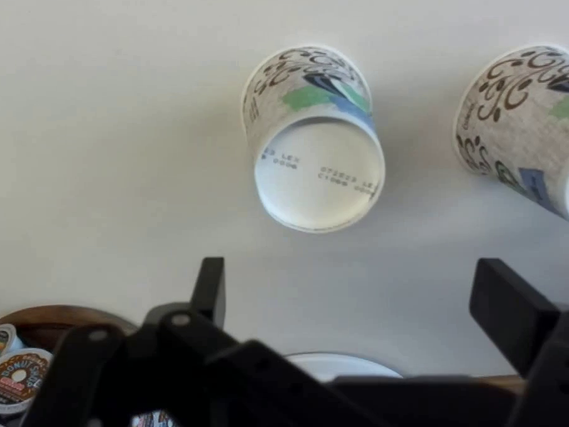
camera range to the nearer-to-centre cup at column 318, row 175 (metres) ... 0.211
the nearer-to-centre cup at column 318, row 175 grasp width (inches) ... 2.2
